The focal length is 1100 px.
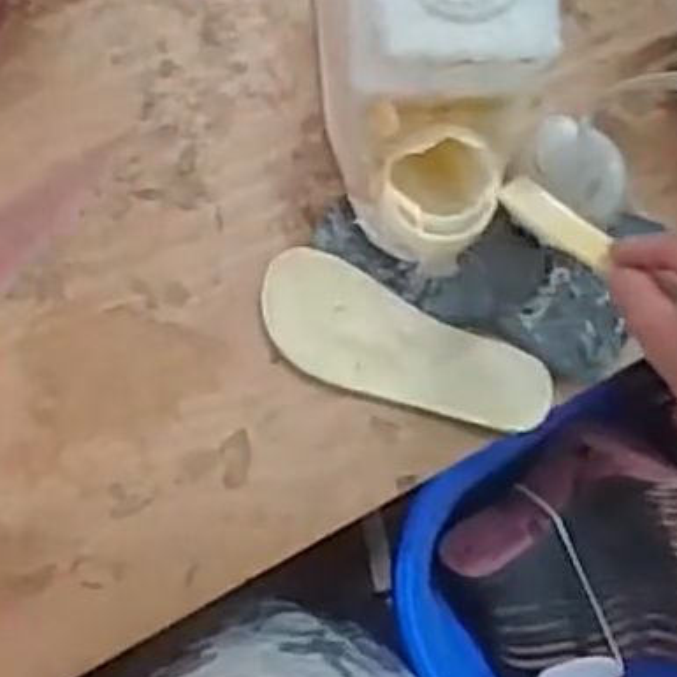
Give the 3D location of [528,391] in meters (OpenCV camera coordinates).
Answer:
(0.115, 0.031, 0.688)

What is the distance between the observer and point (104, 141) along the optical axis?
25.49 inches

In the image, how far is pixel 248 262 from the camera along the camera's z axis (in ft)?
2.159

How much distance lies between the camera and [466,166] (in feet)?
2.133

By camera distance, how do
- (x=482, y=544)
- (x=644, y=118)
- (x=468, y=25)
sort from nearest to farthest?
(x=468, y=25) < (x=644, y=118) < (x=482, y=544)

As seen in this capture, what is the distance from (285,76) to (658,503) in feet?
1.507

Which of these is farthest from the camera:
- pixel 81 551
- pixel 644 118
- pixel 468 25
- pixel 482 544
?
pixel 482 544

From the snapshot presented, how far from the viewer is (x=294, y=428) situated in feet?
2.169

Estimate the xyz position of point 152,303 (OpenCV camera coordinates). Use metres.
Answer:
(-0.111, -0.021, 0.649)

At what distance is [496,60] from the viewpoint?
1.886 ft

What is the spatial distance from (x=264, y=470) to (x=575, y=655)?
1.277 ft

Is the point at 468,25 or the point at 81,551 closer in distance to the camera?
the point at 468,25

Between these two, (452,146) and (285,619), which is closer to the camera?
(452,146)

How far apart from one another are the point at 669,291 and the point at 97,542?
13.59 inches

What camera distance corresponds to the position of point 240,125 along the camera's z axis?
66.6 centimetres

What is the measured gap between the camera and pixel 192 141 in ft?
2.166

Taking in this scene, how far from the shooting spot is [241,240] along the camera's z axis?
2.160 ft

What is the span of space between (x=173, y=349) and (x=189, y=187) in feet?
0.322

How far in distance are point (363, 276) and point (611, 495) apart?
0.341 metres

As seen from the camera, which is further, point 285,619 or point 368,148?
point 285,619

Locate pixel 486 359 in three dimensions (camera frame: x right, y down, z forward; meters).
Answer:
(0.089, 0.012, 0.686)

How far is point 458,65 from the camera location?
22.67 inches

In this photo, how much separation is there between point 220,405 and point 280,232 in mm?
110
